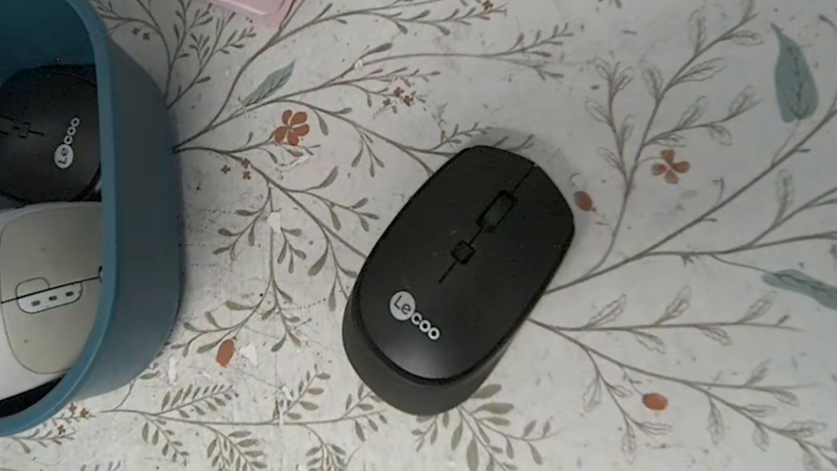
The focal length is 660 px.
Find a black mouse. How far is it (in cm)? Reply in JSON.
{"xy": [464, 261], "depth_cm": 23.0}
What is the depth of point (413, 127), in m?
0.273
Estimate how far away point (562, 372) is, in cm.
24.2
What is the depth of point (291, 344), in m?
0.271
